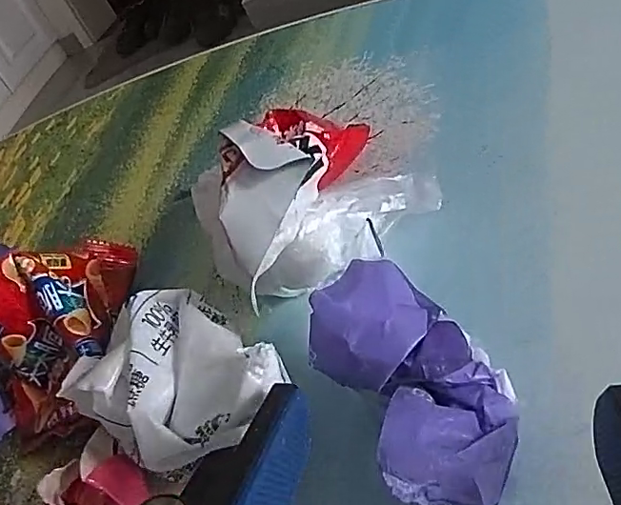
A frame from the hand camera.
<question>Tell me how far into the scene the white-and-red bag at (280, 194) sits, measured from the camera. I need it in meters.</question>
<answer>0.13 m</answer>
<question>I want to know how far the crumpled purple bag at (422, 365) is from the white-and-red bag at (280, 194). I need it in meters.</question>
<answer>0.05 m</answer>
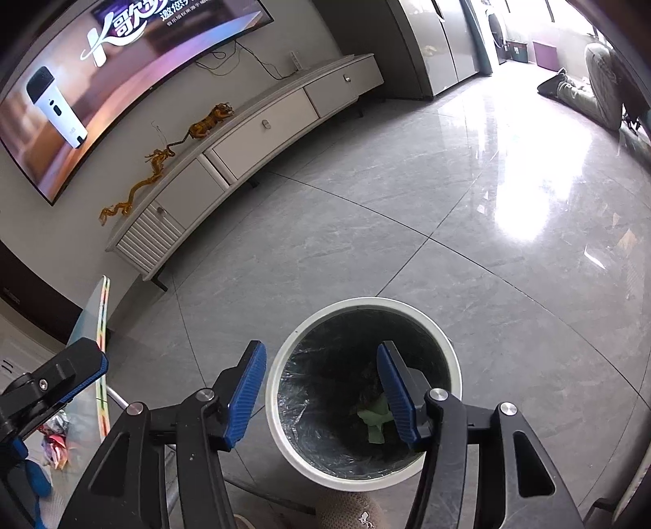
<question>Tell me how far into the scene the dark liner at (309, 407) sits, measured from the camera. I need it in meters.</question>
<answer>0.35 m</answer>
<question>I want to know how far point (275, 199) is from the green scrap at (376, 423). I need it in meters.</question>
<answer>1.01 m</answer>
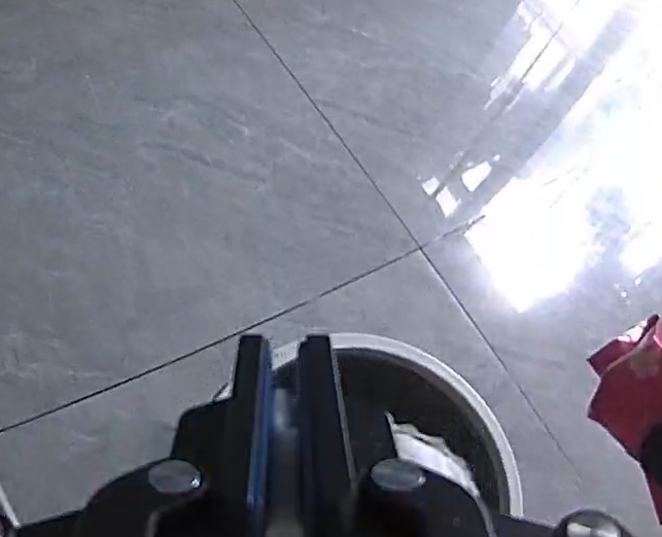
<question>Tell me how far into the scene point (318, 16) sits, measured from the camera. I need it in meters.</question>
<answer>1.09 m</answer>
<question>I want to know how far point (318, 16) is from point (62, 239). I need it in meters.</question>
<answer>0.65 m</answer>
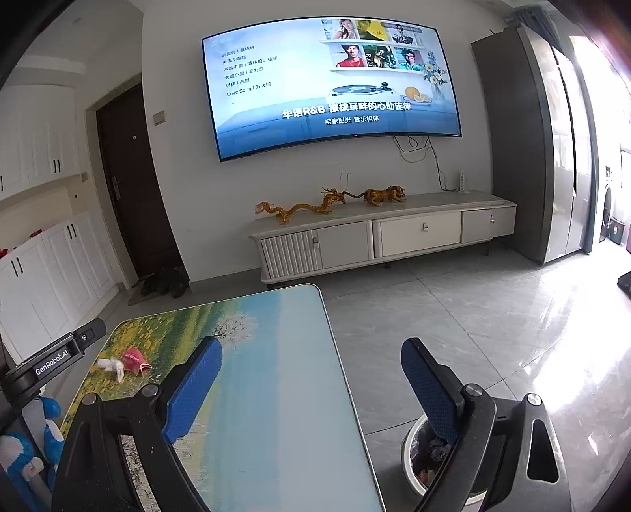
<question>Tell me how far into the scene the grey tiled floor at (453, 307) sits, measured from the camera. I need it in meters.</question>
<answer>1.04 m</answer>
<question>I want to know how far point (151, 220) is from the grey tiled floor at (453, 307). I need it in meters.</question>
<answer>2.49 m</answer>
